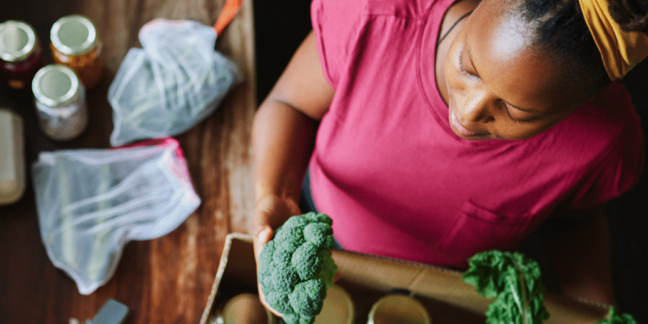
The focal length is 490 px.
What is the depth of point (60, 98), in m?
0.985
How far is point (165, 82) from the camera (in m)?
1.141
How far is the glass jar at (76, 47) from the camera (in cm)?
103.2
